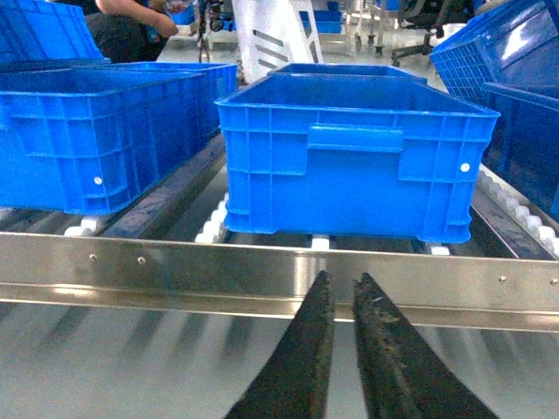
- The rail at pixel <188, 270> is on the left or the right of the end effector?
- Measured against the claw, the rail at pixel <188, 270> lies left.
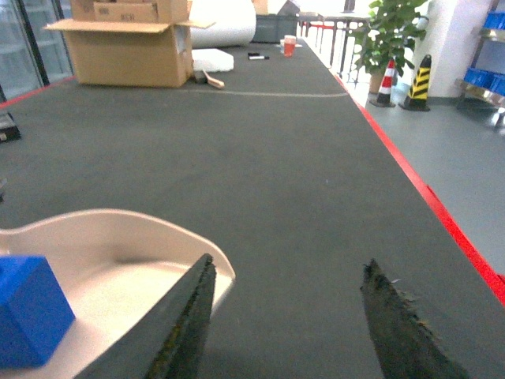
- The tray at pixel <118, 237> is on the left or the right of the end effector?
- Measured against the claw, the tray at pixel <118, 237> lies left.
